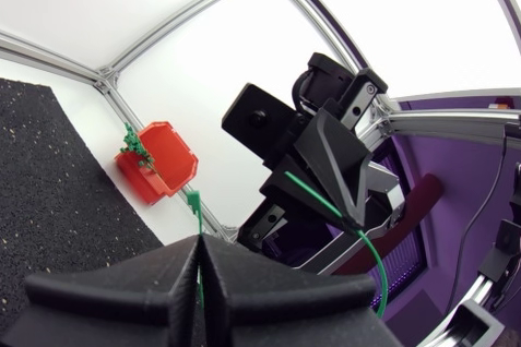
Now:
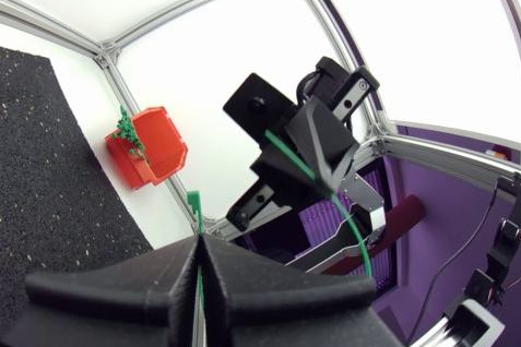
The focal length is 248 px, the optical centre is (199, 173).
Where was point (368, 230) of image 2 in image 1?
[389, 210]
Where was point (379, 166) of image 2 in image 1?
[391, 150]
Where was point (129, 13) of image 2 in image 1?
[121, 36]
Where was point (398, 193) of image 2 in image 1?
[413, 173]
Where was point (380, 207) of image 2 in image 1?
[396, 187]
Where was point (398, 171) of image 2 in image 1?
[409, 149]
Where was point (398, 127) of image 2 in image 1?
[400, 103]
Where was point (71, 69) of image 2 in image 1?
[73, 96]
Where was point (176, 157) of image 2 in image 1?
[187, 168]
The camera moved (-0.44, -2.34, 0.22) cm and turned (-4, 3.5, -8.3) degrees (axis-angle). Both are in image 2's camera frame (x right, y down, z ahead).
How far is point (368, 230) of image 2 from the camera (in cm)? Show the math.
Match in image 1: (389, 210)
Lens distortion: too large to triangulate
Depth by eye ≈ 38.4 cm
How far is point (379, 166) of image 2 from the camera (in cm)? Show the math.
Match in image 1: (391, 150)
Lens distortion: too large to triangulate
Depth by eye ≈ 235.6 cm
